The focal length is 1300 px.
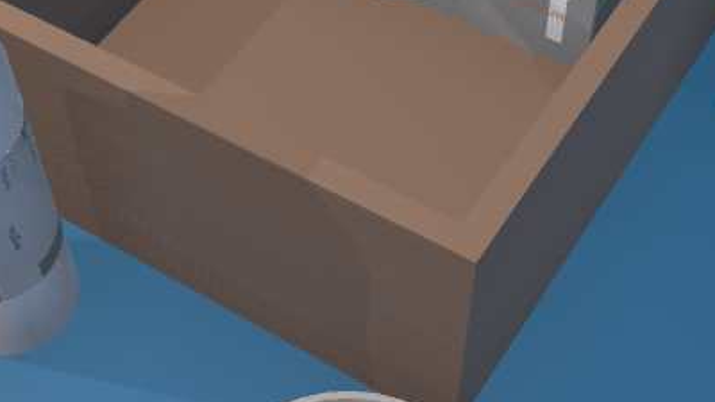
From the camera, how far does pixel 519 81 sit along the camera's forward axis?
616mm

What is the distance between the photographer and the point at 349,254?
17.88 inches

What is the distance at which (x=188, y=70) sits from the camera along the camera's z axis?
0.621 meters

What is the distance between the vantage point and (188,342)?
1.753 ft

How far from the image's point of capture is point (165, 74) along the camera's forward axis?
61.9 centimetres

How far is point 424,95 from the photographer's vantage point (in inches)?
24.04

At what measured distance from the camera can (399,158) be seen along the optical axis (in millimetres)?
588

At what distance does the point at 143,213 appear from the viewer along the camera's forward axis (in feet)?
1.713
